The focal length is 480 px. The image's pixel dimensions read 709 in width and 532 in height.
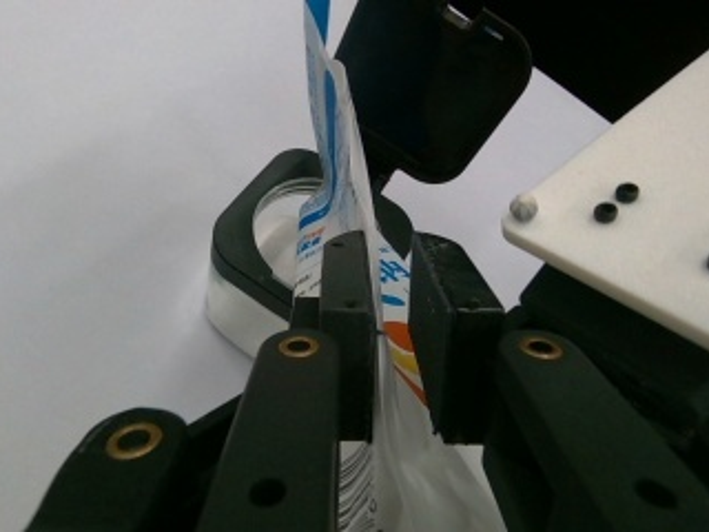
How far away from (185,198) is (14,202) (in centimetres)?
8.8

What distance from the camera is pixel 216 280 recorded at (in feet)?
0.665

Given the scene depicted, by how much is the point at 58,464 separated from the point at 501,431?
204mm

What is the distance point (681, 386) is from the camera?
11.4cm

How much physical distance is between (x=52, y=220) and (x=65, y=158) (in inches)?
1.68

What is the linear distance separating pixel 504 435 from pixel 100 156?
0.282 meters

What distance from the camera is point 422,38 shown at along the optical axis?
0.187 meters

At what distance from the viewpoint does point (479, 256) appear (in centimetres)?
33.5

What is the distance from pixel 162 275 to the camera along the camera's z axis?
25.7 centimetres

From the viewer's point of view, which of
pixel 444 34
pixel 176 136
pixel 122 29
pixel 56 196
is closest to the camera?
pixel 444 34

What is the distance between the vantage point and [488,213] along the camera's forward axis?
35.7 centimetres

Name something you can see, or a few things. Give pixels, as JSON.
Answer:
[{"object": "small clear jar", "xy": [275, 238]}]

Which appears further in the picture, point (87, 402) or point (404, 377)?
point (87, 402)

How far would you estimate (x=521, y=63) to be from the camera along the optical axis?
0.178 m

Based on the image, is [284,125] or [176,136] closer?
[176,136]

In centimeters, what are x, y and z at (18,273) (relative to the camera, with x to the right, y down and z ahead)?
(-16.8, 0.4, 23.4)

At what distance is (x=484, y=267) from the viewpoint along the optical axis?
331 mm

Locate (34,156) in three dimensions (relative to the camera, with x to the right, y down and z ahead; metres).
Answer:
(-0.182, -0.062, 0.266)
